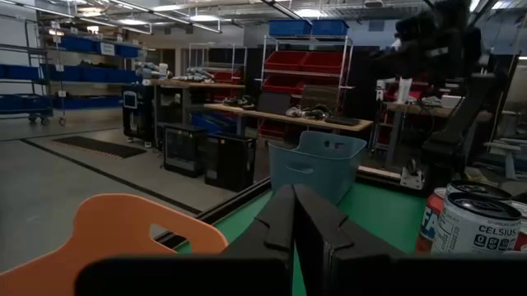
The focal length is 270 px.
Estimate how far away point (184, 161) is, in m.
2.985
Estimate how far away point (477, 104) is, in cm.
68.4
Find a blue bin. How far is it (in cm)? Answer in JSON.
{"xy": [282, 27], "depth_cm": 352.0}
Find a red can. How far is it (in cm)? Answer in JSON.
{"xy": [436, 198], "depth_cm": 35.7}
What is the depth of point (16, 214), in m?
1.942
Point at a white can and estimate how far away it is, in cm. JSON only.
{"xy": [478, 223], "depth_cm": 29.3}
